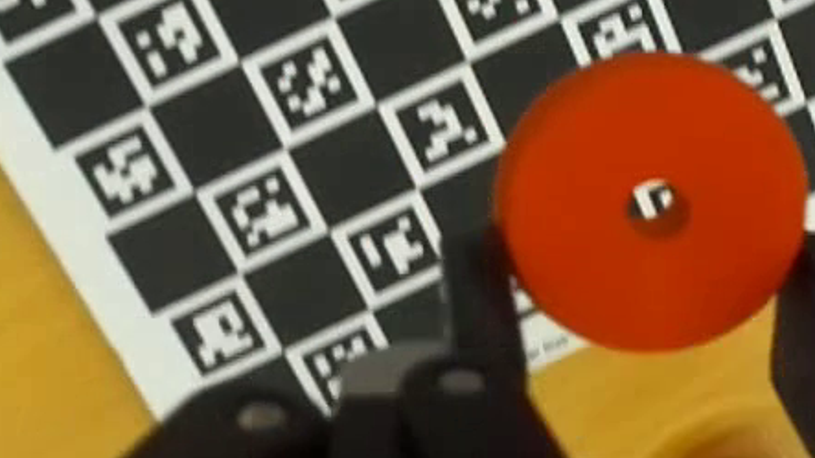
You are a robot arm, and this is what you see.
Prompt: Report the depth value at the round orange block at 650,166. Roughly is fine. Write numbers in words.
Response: Sixteen centimetres.

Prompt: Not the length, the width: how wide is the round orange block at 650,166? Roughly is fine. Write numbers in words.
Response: Four centimetres.

